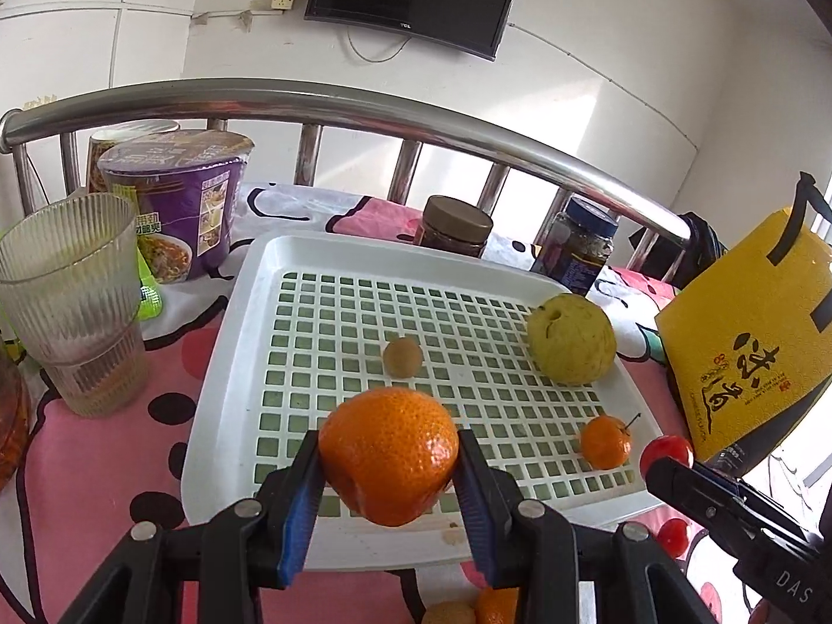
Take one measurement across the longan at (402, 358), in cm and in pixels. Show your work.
Real span ≈ 2.6 cm
Opposite edges: (383, 362), (423, 354)
Apparent span = √((423 - 383)² + (362 - 354)²) = 41 px
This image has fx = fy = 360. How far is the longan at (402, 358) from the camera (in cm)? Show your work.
Depth = focal length × real span / apparent span = 360 × 2.6 / 41 = 22.8 cm
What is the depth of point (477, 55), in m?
1.023
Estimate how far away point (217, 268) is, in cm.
28.3
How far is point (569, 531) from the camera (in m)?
0.064
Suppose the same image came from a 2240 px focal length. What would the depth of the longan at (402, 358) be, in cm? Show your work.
Depth = focal length × real span / apparent span = 2240 × 2.6 / 41 = 142.0 cm
